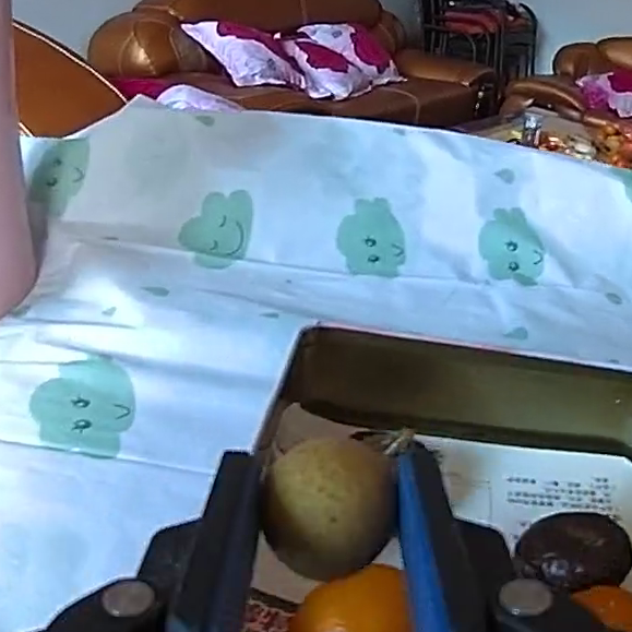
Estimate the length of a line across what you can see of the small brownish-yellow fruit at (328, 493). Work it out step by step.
Physical size ≈ 2.5 cm
Edge pixels: (328, 439), (328, 580)
Size in pixels = 580 - 439 = 141 px
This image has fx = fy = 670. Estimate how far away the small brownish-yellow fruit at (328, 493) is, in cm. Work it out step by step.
Depth = focal length · physical size / size in pixels = 670 · 2.5 / 141 = 11.9 cm
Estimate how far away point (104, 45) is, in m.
2.460
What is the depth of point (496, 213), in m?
0.434
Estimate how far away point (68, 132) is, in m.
1.086
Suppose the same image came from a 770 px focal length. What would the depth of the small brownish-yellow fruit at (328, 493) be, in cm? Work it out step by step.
Depth = focal length · physical size / size in pixels = 770 · 2.5 / 141 = 13.7 cm
